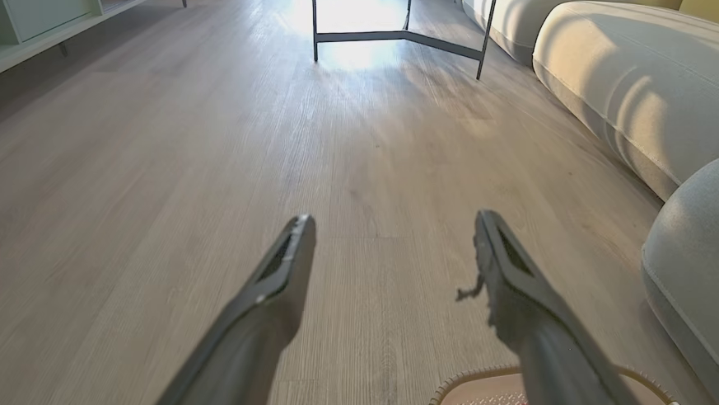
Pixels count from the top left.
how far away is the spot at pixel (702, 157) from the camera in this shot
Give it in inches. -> 29.8
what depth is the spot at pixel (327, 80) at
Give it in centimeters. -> 155.2
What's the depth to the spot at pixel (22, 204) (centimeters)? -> 94.1
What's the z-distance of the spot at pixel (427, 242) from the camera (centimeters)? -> 84.5
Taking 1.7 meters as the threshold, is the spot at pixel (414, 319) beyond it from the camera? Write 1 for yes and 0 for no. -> 0
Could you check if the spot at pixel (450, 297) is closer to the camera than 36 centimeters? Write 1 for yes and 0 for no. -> 0
